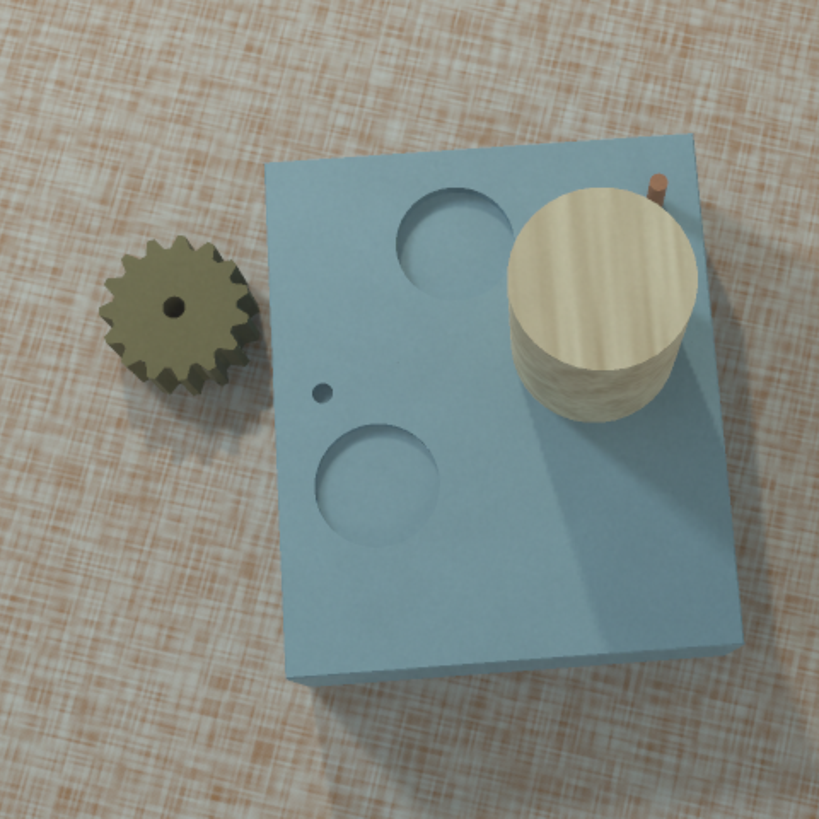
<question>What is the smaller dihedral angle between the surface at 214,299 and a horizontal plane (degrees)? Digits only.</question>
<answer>0</answer>
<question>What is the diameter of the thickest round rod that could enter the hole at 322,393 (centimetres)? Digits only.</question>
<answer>0.6</answer>
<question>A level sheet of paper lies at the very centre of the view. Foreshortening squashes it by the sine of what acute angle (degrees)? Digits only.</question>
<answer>77</answer>
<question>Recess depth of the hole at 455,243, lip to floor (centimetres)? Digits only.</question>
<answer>0.5</answer>
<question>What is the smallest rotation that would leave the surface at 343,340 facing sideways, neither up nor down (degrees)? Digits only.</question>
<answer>90</answer>
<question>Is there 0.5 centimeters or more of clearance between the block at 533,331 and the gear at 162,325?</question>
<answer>Yes.</answer>
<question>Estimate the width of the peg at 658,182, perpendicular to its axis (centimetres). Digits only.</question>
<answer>0.5</answer>
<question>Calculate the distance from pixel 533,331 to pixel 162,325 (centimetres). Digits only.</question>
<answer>15.5</answer>
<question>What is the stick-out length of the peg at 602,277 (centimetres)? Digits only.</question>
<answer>6.7</answer>
